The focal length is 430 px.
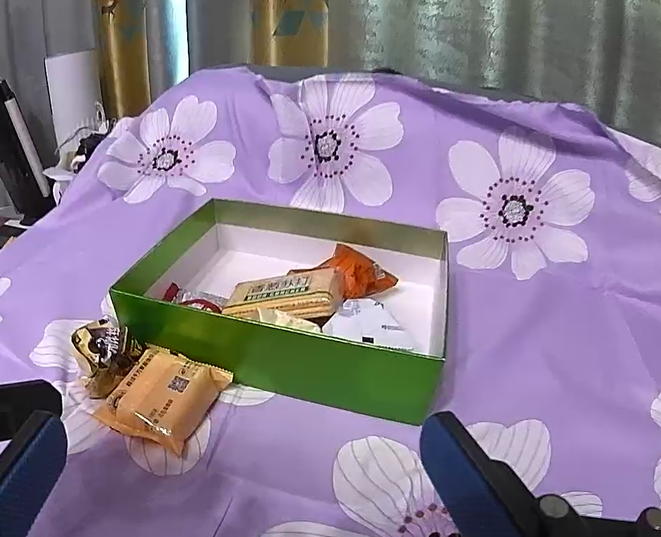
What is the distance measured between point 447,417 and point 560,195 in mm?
551

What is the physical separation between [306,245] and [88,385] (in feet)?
0.92

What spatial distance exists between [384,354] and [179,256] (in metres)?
0.25

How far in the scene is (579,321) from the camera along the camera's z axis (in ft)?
1.39

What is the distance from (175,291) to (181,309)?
0.387ft

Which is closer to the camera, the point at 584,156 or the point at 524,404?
the point at 524,404

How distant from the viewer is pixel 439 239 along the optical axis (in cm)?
44.0

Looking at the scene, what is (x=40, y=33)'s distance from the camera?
3.503 ft

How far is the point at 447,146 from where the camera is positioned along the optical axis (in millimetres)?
596

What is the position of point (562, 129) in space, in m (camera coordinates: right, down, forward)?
(0.338, -0.196, 0.522)

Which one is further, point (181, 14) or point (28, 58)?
point (28, 58)

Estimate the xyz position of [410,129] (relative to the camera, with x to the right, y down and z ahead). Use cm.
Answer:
(12.4, -20.6, 60.9)

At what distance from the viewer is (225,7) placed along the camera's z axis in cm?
97.8

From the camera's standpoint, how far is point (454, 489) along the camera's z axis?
91 millimetres

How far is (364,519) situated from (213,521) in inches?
3.77

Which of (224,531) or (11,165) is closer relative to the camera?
(224,531)

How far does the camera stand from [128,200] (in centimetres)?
61.7

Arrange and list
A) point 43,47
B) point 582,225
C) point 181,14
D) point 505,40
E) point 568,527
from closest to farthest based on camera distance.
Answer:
point 568,527, point 582,225, point 505,40, point 181,14, point 43,47

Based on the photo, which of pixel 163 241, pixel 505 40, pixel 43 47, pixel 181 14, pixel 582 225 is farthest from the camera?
pixel 43 47

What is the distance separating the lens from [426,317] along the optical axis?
1.390ft

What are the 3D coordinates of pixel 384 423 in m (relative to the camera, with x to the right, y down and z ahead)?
(0.044, 0.116, 0.310)

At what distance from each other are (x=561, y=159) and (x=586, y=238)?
0.12 m

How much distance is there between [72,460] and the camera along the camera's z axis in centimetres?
24.2
